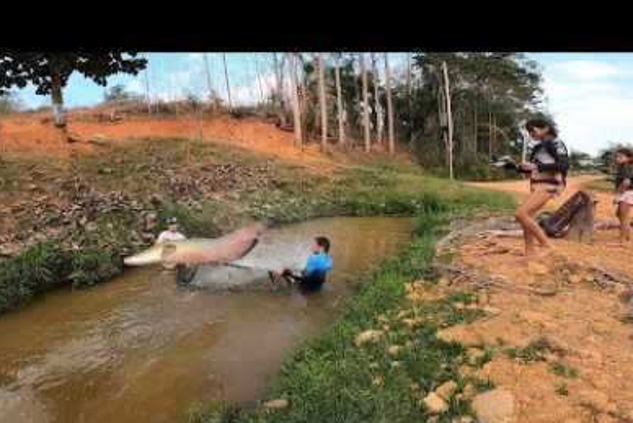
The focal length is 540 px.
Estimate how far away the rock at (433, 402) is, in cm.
397.8
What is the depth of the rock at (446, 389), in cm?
410.5
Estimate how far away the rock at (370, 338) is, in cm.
545.3
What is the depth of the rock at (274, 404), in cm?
463.7
